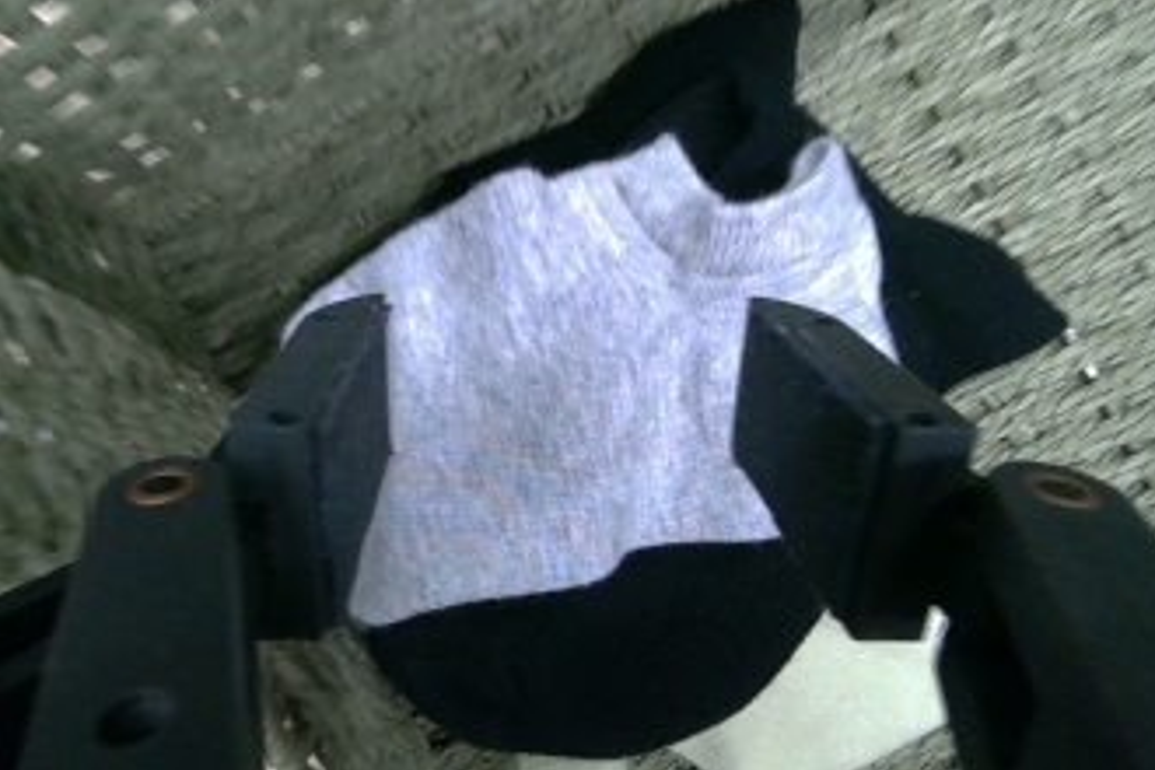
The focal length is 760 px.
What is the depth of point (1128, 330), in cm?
18.4
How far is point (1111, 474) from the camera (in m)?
0.184
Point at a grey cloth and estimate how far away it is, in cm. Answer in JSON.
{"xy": [568, 285], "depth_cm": 14.2}
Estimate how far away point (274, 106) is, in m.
0.165
